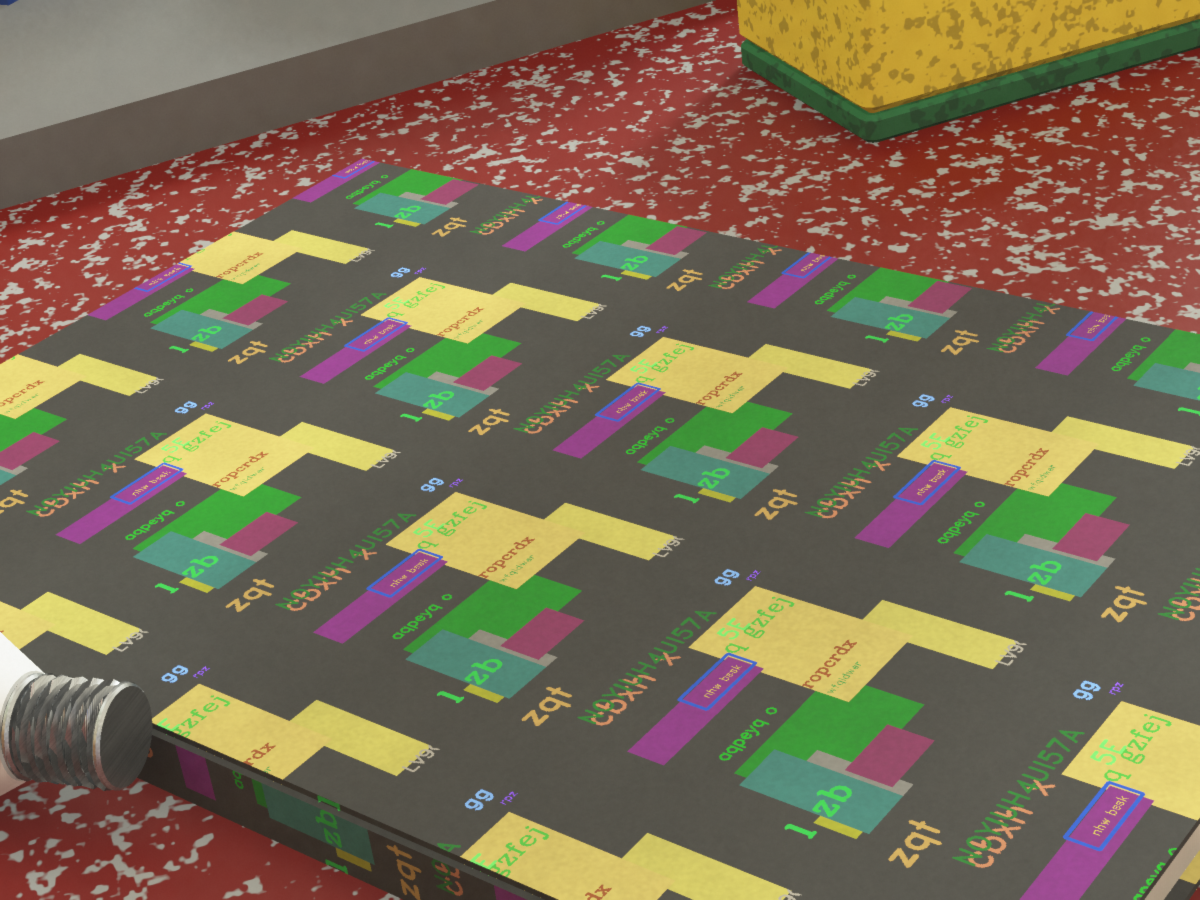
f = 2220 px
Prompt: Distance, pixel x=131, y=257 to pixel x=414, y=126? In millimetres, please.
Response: About 75 mm.

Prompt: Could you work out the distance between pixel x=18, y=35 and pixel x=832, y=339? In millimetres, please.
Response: About 251 mm.

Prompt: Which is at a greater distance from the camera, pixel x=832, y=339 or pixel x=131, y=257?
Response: Pixel x=131, y=257.

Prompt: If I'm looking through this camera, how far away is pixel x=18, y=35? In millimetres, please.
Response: About 520 mm.

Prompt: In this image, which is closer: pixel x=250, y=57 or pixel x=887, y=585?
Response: Pixel x=887, y=585.

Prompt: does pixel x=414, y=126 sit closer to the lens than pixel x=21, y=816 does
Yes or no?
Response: No.

